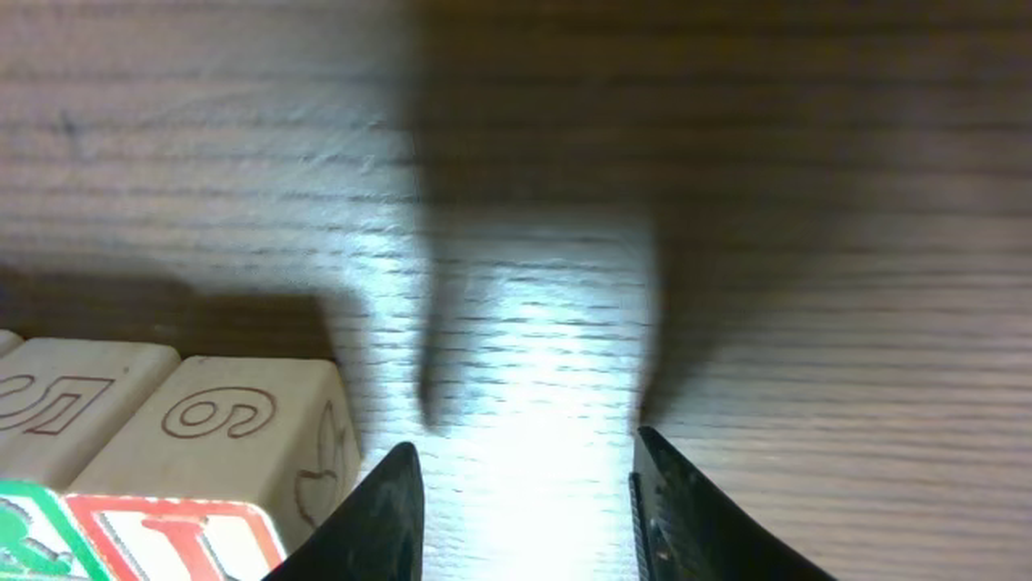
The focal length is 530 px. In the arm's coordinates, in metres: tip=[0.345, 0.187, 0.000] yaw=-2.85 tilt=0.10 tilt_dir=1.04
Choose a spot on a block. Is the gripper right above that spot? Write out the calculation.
Block: pixel (76, 384)
Spot straight below the gripper: (513, 443)
Offset right in the picture ≈ -0.073 m
Offset up in the picture ≈ 0.020 m
Picture right, in the arm's axes = (cos(yaw), sin(yaw)) = (cos(-2.85), sin(-2.85)) = (-0.958, -0.287)
Picture up, in the arm's axes = (-sin(yaw), cos(yaw)) = (0.287, -0.958)
Move = offset right · picture right + offset up · picture up = -0.073 · (-0.958, -0.287) + 0.020 · (0.287, -0.958) = (0.076, 0.002) m
Target = tip + move = (0.345, 0.187) + (0.076, 0.002) = (0.421, 0.189) m
Length of the move = √(0.076² + 0.002²) = 0.076 m
Lined up (within 0.02 m)? 0.076 ≥ 0.02, so no
